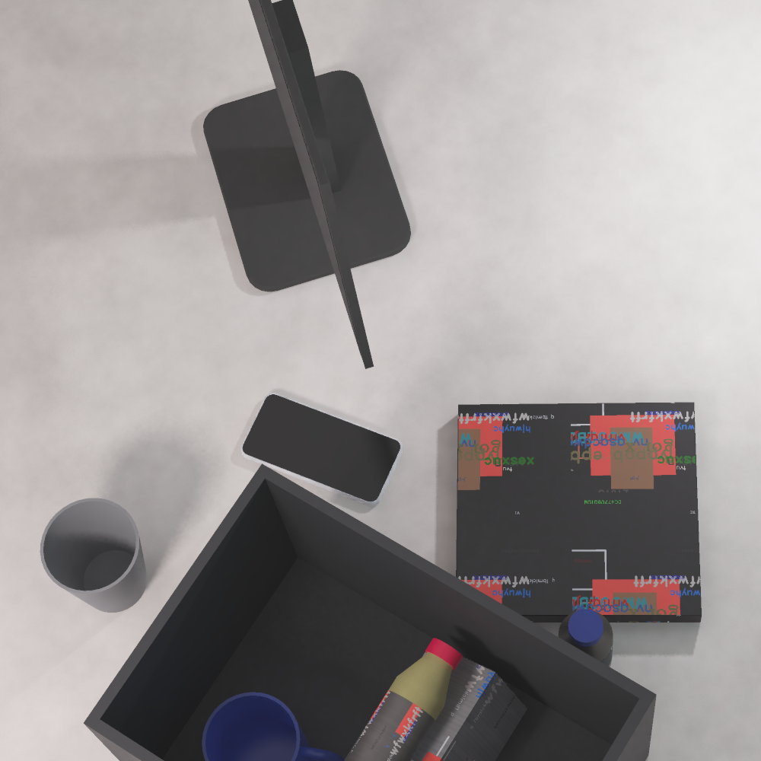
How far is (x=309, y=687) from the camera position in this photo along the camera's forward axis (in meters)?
1.887

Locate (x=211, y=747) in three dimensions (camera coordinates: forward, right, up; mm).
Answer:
(1816, -148, -322)

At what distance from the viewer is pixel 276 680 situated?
74.50 inches

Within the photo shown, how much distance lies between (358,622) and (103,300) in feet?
1.397

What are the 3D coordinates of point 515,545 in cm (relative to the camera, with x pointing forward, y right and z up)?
(190.1, 12.4, -15.1)

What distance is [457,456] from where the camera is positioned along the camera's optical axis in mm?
1940

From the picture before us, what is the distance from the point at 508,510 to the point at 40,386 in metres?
0.481

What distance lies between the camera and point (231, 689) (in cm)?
189.3

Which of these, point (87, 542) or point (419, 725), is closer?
point (419, 725)

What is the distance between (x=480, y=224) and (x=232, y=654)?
1.621 feet

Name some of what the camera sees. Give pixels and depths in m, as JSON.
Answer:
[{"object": "monitor", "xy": [278, 180], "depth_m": 2.085}, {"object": "cup", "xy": [95, 554], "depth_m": 1.950}]

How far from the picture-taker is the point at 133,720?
1747mm

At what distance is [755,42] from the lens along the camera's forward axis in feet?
6.916

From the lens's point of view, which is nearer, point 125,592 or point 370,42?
point 125,592

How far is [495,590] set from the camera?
188.6cm

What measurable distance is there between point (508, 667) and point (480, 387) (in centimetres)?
30.0

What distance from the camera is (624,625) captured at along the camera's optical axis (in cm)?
188.6

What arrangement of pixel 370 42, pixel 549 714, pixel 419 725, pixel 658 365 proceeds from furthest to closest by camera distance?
pixel 370 42 → pixel 658 365 → pixel 549 714 → pixel 419 725
